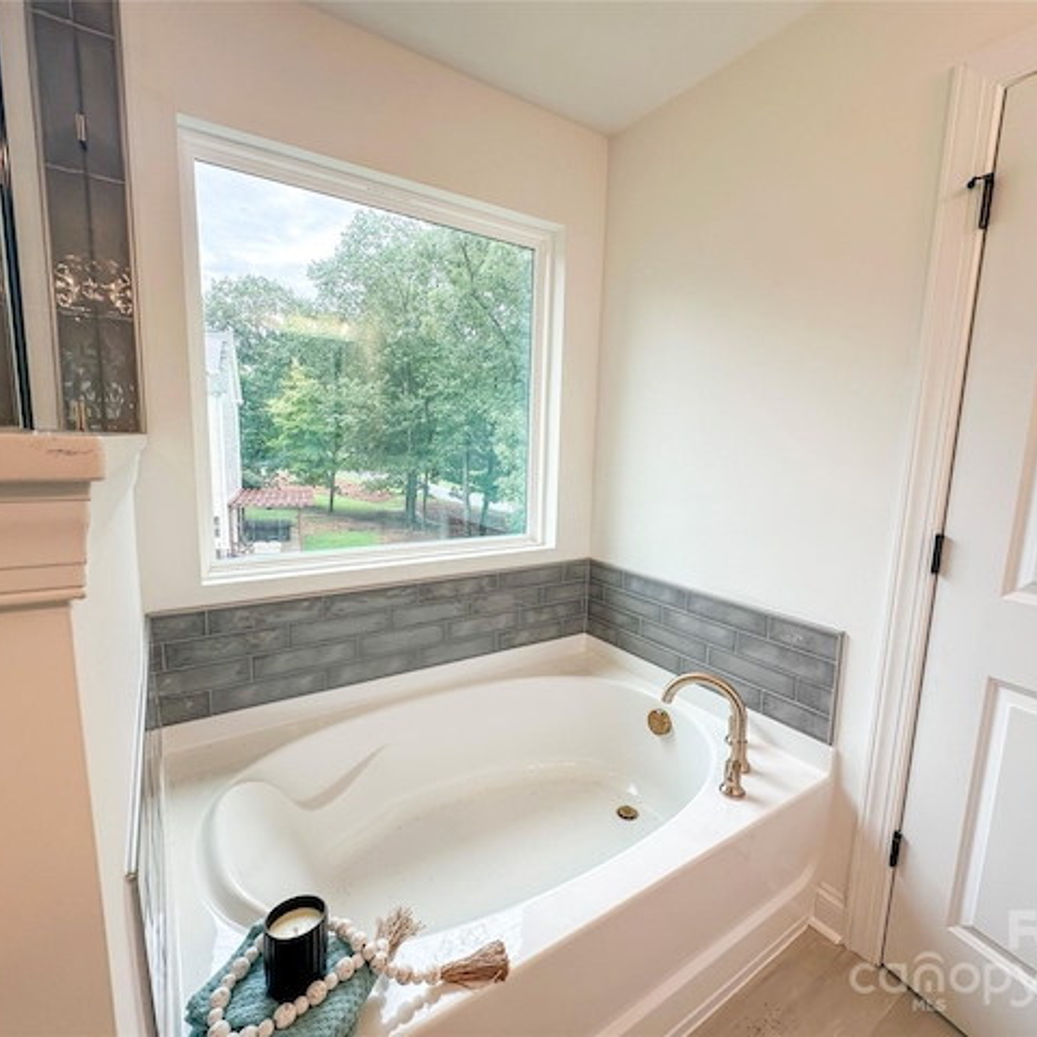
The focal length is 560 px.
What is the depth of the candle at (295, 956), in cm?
86.0
